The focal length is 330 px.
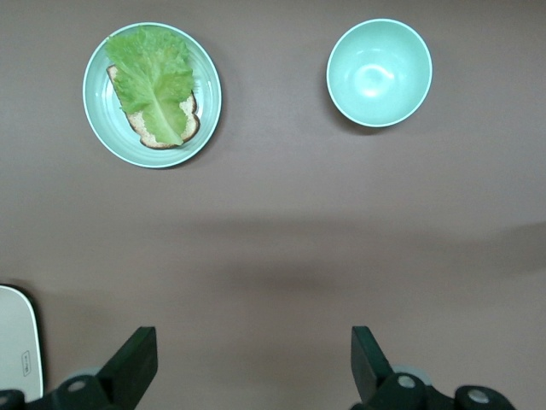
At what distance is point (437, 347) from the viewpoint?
0.531 meters

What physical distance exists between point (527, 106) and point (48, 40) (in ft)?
2.312

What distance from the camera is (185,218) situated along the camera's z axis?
515 millimetres

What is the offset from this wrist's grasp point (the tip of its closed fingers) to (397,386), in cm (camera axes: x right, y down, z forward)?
(4.8, -0.7, -6.2)

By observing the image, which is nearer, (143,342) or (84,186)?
(143,342)

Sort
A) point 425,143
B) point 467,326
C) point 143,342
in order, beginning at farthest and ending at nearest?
point 467,326
point 425,143
point 143,342

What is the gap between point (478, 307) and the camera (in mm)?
519

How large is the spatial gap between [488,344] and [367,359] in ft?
1.756

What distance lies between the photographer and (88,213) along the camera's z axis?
20.46 inches

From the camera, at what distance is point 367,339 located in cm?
13.3

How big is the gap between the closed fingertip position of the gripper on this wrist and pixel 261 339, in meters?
0.405

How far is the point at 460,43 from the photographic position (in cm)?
46.2

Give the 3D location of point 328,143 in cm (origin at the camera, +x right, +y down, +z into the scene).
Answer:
(7.8, -9.7, 49.0)

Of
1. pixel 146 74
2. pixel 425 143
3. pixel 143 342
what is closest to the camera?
pixel 143 342

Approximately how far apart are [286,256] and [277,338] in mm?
139

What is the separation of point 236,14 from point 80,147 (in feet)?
1.007

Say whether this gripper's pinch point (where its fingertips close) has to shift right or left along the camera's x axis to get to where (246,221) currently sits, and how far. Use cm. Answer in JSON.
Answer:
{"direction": "left", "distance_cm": 3.5}

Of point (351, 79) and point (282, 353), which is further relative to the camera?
point (282, 353)

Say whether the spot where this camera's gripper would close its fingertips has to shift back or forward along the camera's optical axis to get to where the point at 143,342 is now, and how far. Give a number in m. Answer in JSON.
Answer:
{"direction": "back", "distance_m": 0.028}

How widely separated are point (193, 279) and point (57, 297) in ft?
0.764

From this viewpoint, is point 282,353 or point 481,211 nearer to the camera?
point 481,211

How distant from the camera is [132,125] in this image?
47.9 cm

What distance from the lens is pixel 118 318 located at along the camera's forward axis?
1.787ft

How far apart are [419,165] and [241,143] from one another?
0.268 metres

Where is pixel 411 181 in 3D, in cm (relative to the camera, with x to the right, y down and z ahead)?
(20.4, -4.1, 49.4)

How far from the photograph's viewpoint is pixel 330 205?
0.503 meters

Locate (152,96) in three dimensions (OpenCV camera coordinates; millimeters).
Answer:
(-170, -155, 454)
